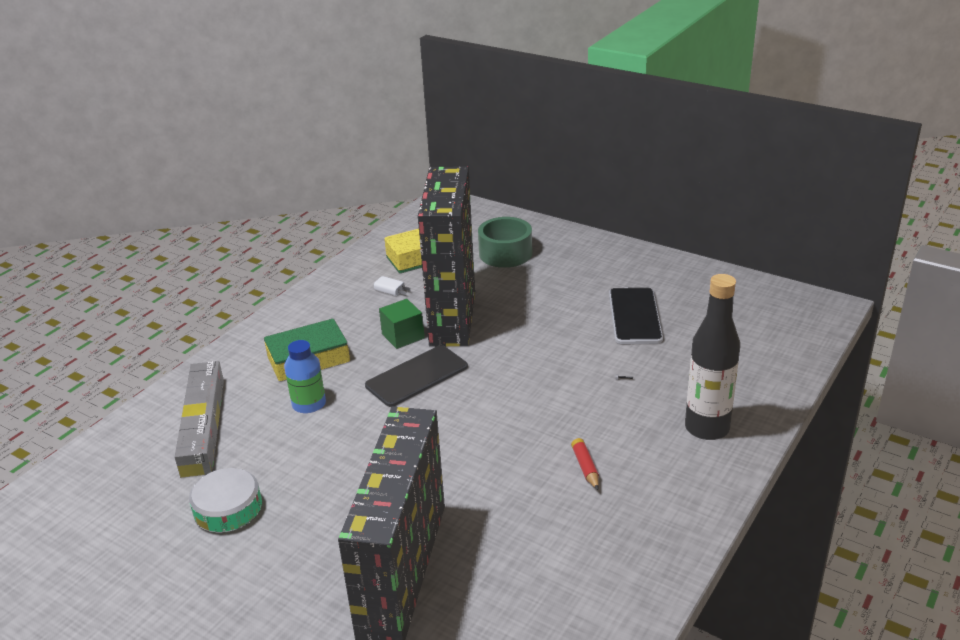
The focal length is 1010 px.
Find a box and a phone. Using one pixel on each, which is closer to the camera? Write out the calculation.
Box: pixel (199, 420), depth: about 136.5 cm
Phone: pixel (635, 316), depth: about 157.7 cm
Comparison: 136.5 < 157.7
Answer: box
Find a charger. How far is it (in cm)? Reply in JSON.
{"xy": [390, 286], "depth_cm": 166.5}
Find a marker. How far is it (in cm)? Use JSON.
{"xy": [585, 461], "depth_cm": 129.5}
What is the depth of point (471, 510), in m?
1.26
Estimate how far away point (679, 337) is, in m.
1.54
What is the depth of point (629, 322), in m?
1.56
